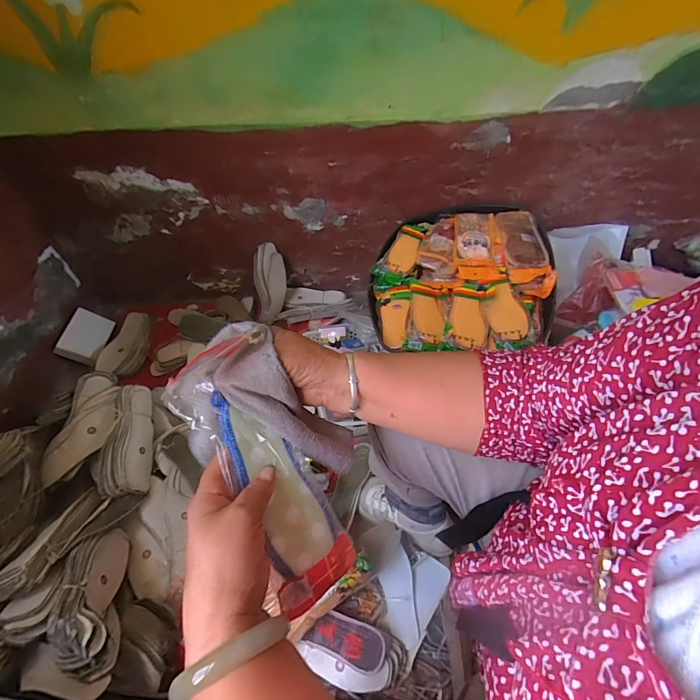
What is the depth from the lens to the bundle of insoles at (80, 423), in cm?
77.9
